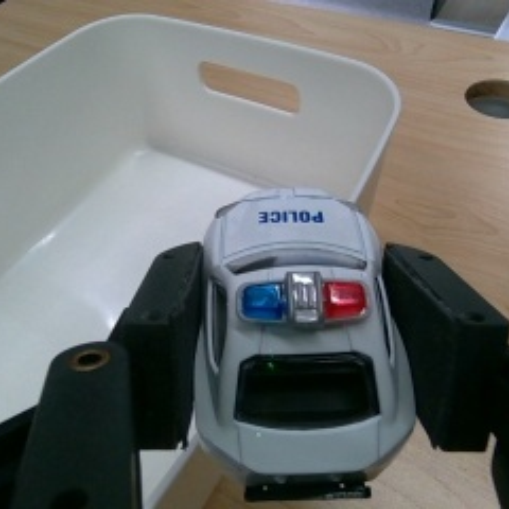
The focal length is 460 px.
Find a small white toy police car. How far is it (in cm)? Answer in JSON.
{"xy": [302, 370], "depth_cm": 7.9}
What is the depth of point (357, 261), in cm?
8.8
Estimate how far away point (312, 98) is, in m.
0.251
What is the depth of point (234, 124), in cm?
29.3
